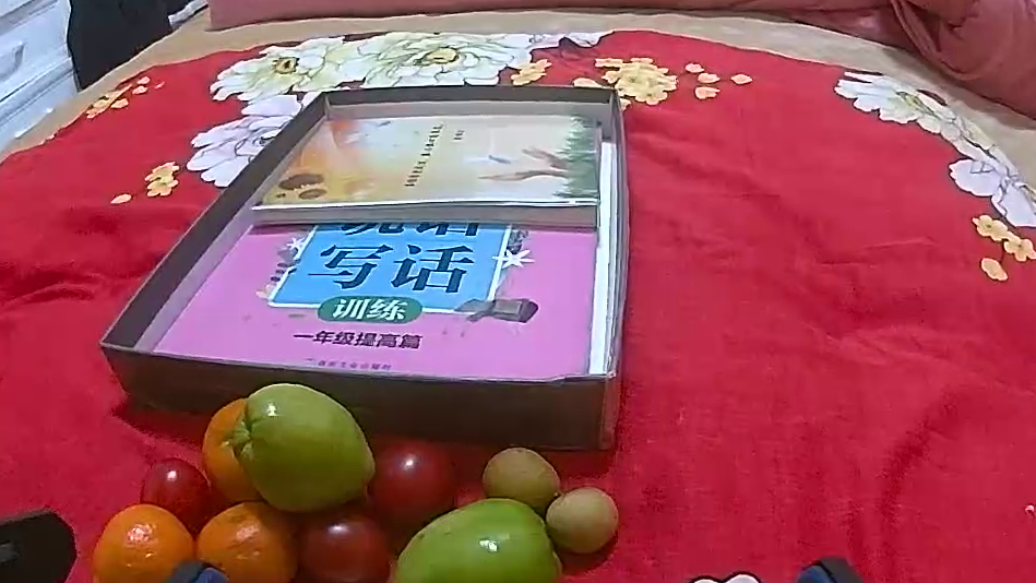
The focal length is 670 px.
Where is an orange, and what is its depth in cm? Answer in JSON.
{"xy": [143, 544], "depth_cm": 20.0}
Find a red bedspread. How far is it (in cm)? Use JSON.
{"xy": [883, 357], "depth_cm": 27.2}
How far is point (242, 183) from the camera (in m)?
0.377
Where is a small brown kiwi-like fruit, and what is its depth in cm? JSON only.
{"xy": [520, 475], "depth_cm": 22.9}
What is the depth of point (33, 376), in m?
0.288
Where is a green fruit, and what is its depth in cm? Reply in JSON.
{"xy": [301, 445], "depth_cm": 20.5}
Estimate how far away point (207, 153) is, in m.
0.453
